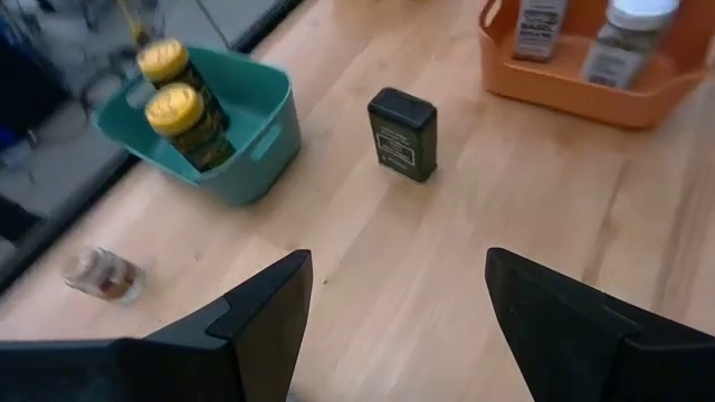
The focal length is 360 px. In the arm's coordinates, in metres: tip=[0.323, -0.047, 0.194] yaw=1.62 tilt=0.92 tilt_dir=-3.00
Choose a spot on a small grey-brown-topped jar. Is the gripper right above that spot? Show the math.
Small grey-brown-topped jar: pixel (102, 275)
Spot straight below the gripper: (406, 367)
Gap right in the picture: about -0.268 m
Gap up in the picture: about 0.076 m
Picture right, in the arm's axes = (cos(yaw), sin(yaw)) = (cos(1.62), sin(1.62)) = (-0.049, 0.999)
Picture up, in the arm's axes = (-sin(yaw), cos(yaw)) = (-0.999, -0.049)
Move = gap right * picture right + gap up * picture up = -0.268 * (-0.049, 0.999) + 0.076 * (-0.999, -0.049) = (-0.063, -0.271) m
Goal = tip + move = (0.323, -0.047) + (-0.063, -0.271) = (0.260, -0.318) m
Distance to move = sqrt((-0.063)^2 + (-0.271)^2) = 0.278 m
Lined up (within 0.02 m)? 0.278 >= 0.02, so no
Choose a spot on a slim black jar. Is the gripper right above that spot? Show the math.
Slim black jar: pixel (402, 134)
Spot straight below the gripper: (406, 367)
Gap right in the picture: about 0.009 m
Gap up in the picture: about 0.180 m
Picture right, in the arm's axes = (cos(yaw), sin(yaw)) = (cos(1.62), sin(1.62)) = (-0.049, 0.999)
Picture up, in the arm's axes = (-sin(yaw), cos(yaw)) = (-0.999, -0.049)
Move = gap right * picture right + gap up * picture up = 0.009 * (-0.049, 0.999) + 0.180 * (-0.999, -0.049) = (-0.180, 0.000) m
Goal = tip + move = (0.323, -0.047) + (-0.180, 0.000) = (0.143, -0.047) m
Distance to move = sqrt((-0.180)^2 + 0.000^2) = 0.180 m
Lined up (within 0.02 m)? 0.180 >= 0.02, so no
